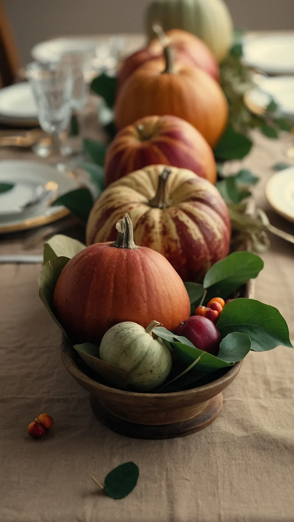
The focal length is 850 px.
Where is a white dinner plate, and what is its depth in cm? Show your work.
Position in the image: (63, 47)
Edges: (31, 53), (98, 40)
Span in pixels = sqrt((98 - 31)**2 + (53 - 40)**2) = 68 px
Real span ~ 19.2 cm
Depth = focal length * real span / span in pixels = 850 * 19.2 / 68 = 240.0 cm
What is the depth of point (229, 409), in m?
0.976
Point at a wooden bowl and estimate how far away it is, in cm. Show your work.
Position in the image: (152, 405)
Edges: (67, 370), (218, 413)
Span in pixels = sqrt((218 - 67)**2 + (413 - 370)**2) = 157 px
Real span ~ 17.0 cm
Depth = focal length * real span / span in pixels = 850 * 17.0 / 157 = 92.0 cm
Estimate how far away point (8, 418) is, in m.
0.969
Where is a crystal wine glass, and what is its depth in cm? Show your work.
Position in the image: (52, 99)
Edges: (47, 64), (61, 167)
Span in pixels = sqrt((61 - 47)**2 + (167 - 64)**2) = 104 px
Real span ~ 18.9 cm
Depth = focal length * real span / span in pixels = 850 * 18.9 / 104 = 154.5 cm
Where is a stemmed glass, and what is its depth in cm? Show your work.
Position in the image: (79, 84)
Edges: (77, 50), (79, 151)
Span in pixels = sqrt((79 - 77)**2 + (151 - 50)**2) = 101 px
Real span ~ 19.4 cm
Depth = focal length * real span / span in pixels = 850 * 19.4 / 101 = 163.3 cm
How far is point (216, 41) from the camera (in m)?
1.859
